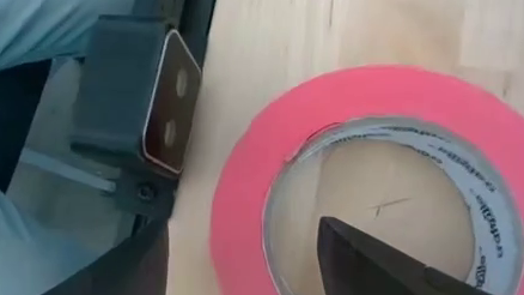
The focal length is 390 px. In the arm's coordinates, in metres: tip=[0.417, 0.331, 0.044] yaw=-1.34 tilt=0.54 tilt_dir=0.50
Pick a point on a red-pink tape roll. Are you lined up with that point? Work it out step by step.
Red-pink tape roll: pixel (387, 209)
Spot straight below the gripper: (250, 234)
Gap right in the image ~ 0.051 m
Gap up in the image ~ 0.010 m
Image right, in the arm's axes = (cos(yaw), sin(yaw)) = (cos(-1.34), sin(-1.34)) = (0.229, -0.973)
Image up, in the arm's axes = (-sin(yaw), cos(yaw)) = (0.973, 0.229)
Move = gap right * image right + gap up * image up = 0.051 * (0.229, -0.973) + 0.010 * (0.973, 0.229) = (0.021, -0.047) m
New position = tip + move = (0.417, 0.331) + (0.021, -0.047) = (0.438, 0.284) m
Length of the move = sqrt(0.021**2 + (-0.047)**2) = 0.051 m
Lined up (within 0.02 m)? 0.051 >= 0.02, so no
